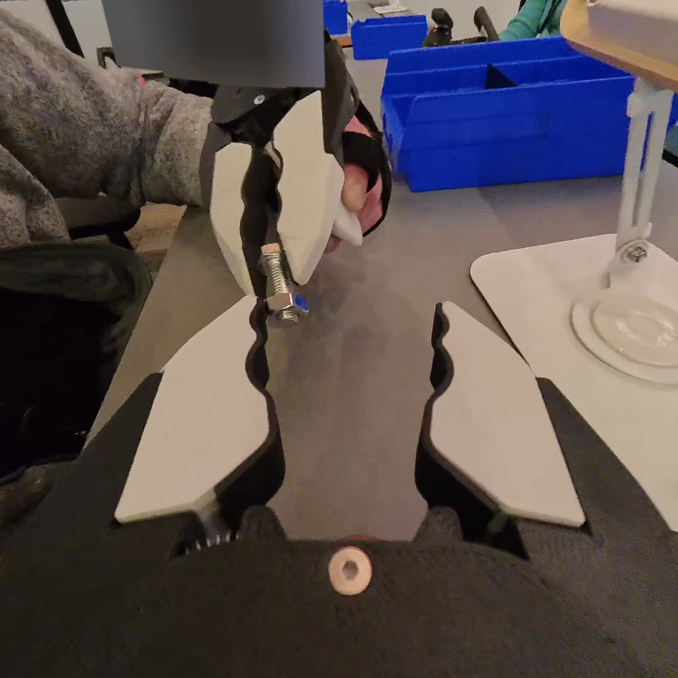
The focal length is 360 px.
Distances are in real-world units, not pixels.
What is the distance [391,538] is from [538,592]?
5.82 inches

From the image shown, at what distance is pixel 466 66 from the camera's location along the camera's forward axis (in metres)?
0.466

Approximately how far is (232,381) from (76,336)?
290 mm

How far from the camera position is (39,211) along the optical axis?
316 millimetres

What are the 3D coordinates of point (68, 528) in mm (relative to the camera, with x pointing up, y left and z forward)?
(-31, 44, 61)

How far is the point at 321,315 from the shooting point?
0.945 ft

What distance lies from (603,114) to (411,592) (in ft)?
1.506

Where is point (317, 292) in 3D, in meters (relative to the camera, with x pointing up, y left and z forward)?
(0.041, 0.017, 0.306)

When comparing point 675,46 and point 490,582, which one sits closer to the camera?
point 490,582

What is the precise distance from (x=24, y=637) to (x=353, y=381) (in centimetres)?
20.1

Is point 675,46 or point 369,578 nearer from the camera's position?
point 369,578

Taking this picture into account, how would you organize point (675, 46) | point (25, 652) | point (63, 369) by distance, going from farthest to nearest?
point (63, 369)
point (675, 46)
point (25, 652)

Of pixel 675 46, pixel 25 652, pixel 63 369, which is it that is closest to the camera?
pixel 25 652

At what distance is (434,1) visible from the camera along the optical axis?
3664 millimetres

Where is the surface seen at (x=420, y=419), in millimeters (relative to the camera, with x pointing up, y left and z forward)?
(-49, -51, 221)

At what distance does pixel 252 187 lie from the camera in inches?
6.98

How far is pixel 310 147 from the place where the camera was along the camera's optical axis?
0.155 meters

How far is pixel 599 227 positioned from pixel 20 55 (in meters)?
0.527

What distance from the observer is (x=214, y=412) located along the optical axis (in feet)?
0.268

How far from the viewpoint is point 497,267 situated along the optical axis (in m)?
0.302

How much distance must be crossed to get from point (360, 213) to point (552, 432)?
184 mm

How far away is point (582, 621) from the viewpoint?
0.153 ft
